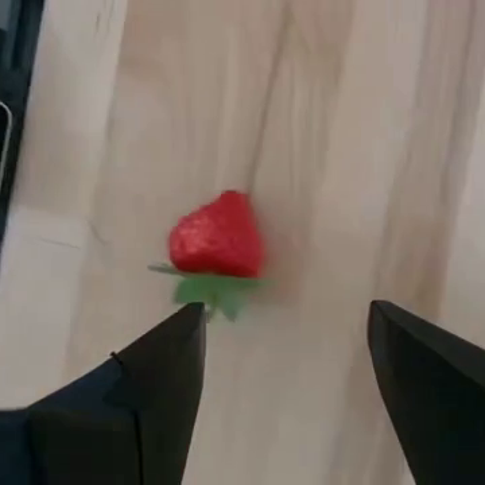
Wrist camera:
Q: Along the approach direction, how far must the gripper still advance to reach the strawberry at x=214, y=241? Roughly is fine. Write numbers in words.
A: Four centimetres
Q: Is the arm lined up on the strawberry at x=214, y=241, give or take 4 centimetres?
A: Yes
